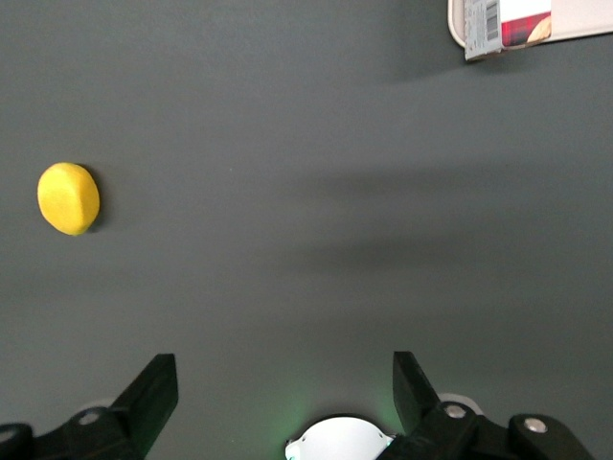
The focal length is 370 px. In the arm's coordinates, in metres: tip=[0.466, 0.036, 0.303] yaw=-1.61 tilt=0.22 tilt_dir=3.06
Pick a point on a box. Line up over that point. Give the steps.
Box: at (498, 29)
Spot straight below the gripper: (299, 182)
Error right in the image ≈ 0.175 m
Error up in the image ≈ 0.151 m
Image right, in the arm's axes = (cos(yaw), sin(yaw)) = (cos(-1.61), sin(-1.61)) = (-0.039, -0.999)
Image up, in the arm's axes = (-sin(yaw), cos(yaw)) = (0.999, -0.039)
Move = error right * image right + error up * image up = 0.175 * (-0.039, -0.999) + 0.151 * (0.999, -0.039) = (0.144, -0.181) m
Target = tip + move = (0.466, 0.036) + (0.144, -0.181) = (0.610, -0.145) m
Length of the move = sqrt(0.144^2 + (-0.181)^2) = 0.231 m
Already lined up (within 0.02 m)? 0.231 >= 0.02, so no
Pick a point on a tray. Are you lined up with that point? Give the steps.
Tray: at (583, 19)
Spot straight below the gripper: (299, 182)
Error right in the image ≈ 0.289 m
Error up in the image ≈ 0.165 m
Image right, in the arm's axes = (cos(yaw), sin(yaw)) = (cos(-1.61), sin(-1.61)) = (-0.039, -0.999)
Image up, in the arm's axes = (-sin(yaw), cos(yaw)) = (0.999, -0.039)
Move = error right * image right + error up * image up = 0.289 * (-0.039, -0.999) + 0.165 * (0.999, -0.039) = (0.154, -0.295) m
Target = tip + move = (0.466, 0.036) + (0.154, -0.295) = (0.620, -0.259) m
Length of the move = sqrt(0.154^2 + (-0.295)^2) = 0.333 m
Lined up (within 0.02 m)? 0.333 >= 0.02, so no
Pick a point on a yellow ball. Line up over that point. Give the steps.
Yellow ball: at (66, 199)
Spot straight below the gripper: (299, 182)
Error right in the image ≈ -0.261 m
Error up in the image ≈ -0.006 m
Image right, in the arm's axes = (cos(yaw), sin(yaw)) = (cos(-1.61), sin(-1.61)) = (-0.039, -0.999)
Image up, in the arm's axes = (-sin(yaw), cos(yaw)) = (0.999, -0.039)
Move = error right * image right + error up * image up = -0.261 * (-0.039, -0.999) + (-0.006) * (0.999, -0.039) = (0.004, 0.261) m
Target = tip + move = (0.466, 0.036) + (0.004, 0.261) = (0.470, 0.297) m
Length of the move = sqrt(0.004^2 + 0.261^2) = 0.261 m
Already lined up (within 0.02 m)? 0.261 >= 0.02, so no
